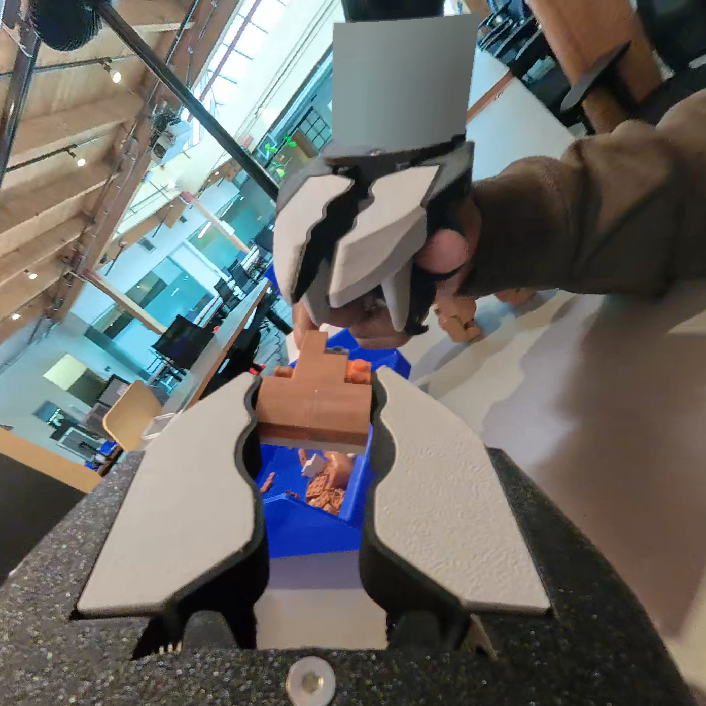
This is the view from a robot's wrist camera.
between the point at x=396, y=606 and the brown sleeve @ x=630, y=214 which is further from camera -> brown sleeve @ x=630, y=214
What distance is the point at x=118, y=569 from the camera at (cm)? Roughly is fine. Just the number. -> 6
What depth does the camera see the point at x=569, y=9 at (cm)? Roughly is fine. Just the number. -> 141
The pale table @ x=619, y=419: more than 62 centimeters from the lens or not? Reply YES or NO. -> NO
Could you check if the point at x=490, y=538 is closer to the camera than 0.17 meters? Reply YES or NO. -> YES
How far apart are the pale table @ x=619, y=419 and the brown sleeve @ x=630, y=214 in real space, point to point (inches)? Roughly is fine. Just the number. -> 5
